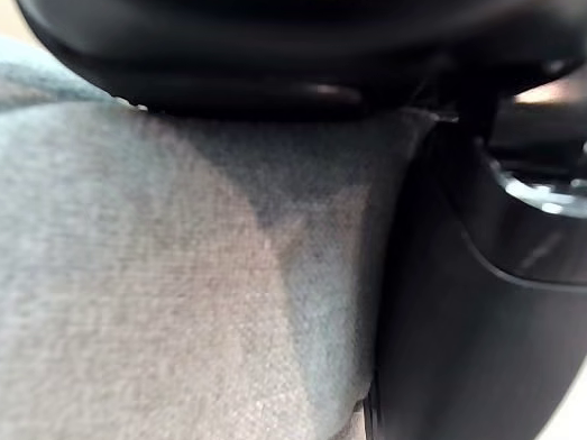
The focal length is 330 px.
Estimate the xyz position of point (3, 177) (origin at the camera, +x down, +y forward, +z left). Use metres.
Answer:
(-0.006, 0.052, 0.041)

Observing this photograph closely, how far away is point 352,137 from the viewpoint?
63mm

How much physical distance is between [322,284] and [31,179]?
4.8 centimetres

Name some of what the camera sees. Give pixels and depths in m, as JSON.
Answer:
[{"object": "cloth", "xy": [161, 304], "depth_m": 0.056}]

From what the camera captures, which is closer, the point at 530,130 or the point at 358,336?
the point at 530,130

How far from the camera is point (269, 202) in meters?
0.06

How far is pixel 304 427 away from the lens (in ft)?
0.22

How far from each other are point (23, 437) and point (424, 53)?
77 mm

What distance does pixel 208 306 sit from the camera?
0.06 metres

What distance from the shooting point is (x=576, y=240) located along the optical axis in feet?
0.14

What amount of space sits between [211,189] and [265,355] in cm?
3.2

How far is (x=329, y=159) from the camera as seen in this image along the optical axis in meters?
0.06

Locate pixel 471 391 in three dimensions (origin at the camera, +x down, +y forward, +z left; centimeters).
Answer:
(3.1, 5.7, -3.2)

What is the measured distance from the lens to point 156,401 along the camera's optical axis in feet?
0.18

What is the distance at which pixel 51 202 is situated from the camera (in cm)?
5.3
